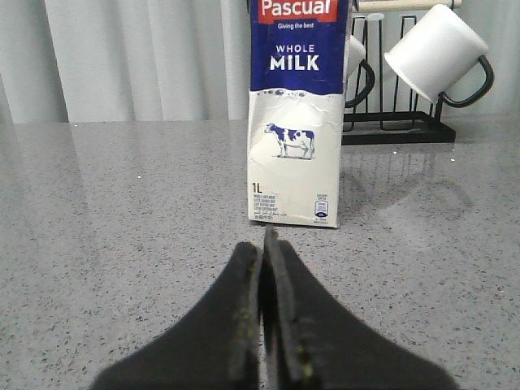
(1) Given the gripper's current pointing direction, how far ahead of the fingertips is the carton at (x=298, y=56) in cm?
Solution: 19.8 centimetres
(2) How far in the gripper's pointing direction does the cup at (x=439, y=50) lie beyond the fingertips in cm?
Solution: 38.7 centimetres
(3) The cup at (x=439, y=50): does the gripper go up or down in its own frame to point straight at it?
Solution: up
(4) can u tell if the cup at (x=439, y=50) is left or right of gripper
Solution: right
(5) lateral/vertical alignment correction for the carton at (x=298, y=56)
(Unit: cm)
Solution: 3.0 centimetres right, 5.3 centimetres up
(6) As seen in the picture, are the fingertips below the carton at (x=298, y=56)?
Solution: yes
